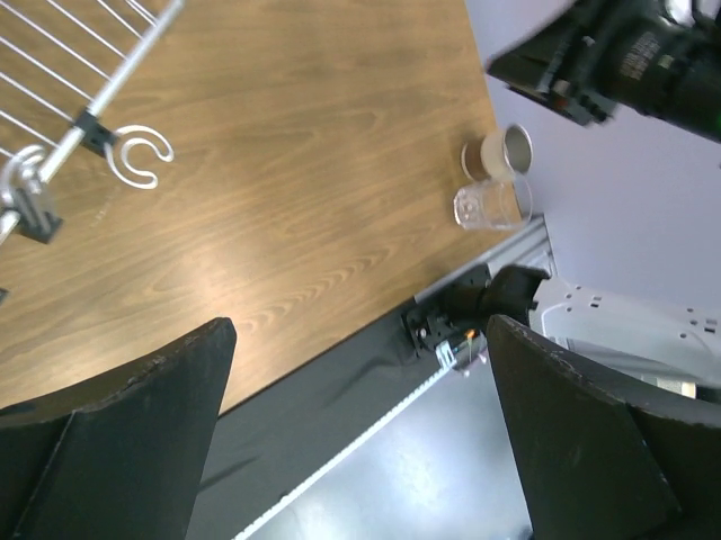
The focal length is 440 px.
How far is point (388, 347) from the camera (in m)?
0.589
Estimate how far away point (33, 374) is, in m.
0.351
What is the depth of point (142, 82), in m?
0.412
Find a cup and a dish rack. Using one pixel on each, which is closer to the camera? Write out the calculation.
Cup: pixel (504, 154), depth ≈ 65.0 cm
Dish rack: pixel (30, 165), depth ≈ 26.8 cm
Compare the depths: 26.8 < 65.0
Answer: dish rack
